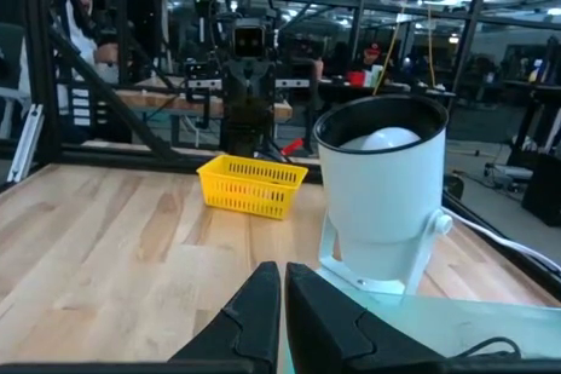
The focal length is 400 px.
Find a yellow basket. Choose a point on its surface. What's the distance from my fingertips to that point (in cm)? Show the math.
Where the fingertips would meet: at (290, 283), depth ≈ 10.9 cm
Yellow basket: at (249, 185), depth ≈ 56.5 cm
Ahead = object depth - fingertip depth = 56.5 - 10.9 = 45.6 cm
Right of the fingertips ≈ -1.4 cm
Down from the fingertips ≈ -6.2 cm
Total distance = √(ahead² + right² + down²) = √(45.6² + (-1.4)² + (-6.2)²) = 46.0 cm
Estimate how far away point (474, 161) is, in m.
4.414
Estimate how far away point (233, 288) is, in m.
0.406
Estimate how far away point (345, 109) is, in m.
0.367
